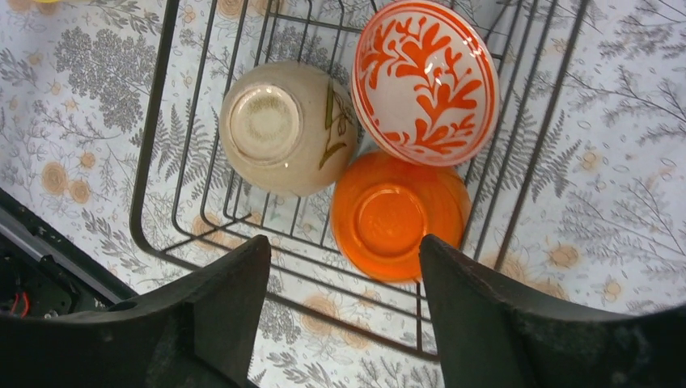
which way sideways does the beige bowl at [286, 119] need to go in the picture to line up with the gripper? Right
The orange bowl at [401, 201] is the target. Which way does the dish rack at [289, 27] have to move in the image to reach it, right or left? Right
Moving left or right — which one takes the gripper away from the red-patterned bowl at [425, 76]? Left
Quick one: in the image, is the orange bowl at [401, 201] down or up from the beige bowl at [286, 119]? Down
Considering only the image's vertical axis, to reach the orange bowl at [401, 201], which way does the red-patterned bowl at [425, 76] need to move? Down
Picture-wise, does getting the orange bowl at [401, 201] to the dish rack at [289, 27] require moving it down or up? Up
